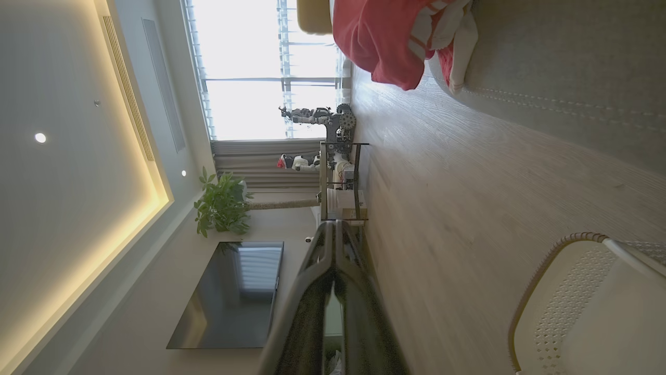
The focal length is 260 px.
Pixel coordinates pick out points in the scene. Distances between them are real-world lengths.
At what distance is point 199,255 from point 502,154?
11.107 ft

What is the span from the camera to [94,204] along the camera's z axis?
255.7 centimetres

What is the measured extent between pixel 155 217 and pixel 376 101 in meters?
2.927

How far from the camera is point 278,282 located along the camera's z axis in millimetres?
2572

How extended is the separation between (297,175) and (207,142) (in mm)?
1507

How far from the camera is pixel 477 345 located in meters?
0.819

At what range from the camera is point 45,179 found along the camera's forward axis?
209.4 centimetres

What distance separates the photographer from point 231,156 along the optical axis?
162.94 inches

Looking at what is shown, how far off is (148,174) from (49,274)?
152.6 centimetres

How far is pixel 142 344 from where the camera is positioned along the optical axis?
224.2 centimetres

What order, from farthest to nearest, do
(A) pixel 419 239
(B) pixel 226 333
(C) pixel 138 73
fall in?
(C) pixel 138 73, (B) pixel 226 333, (A) pixel 419 239

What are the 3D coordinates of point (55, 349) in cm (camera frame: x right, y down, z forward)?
(-220.7, 129.3, 194.4)

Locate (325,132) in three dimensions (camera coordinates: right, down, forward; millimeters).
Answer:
(-84, -745, 3536)

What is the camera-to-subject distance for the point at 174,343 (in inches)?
84.17

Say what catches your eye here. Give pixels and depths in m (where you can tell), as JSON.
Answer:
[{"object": "basket", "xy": [588, 307], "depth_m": 0.384}, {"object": "television", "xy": [228, 294], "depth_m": 2.503}, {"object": "clothing", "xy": [385, 39]}, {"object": "plant", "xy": [220, 202], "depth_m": 3.644}]

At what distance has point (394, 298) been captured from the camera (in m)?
1.769

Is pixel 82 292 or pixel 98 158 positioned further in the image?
pixel 98 158

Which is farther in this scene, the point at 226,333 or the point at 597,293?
the point at 226,333
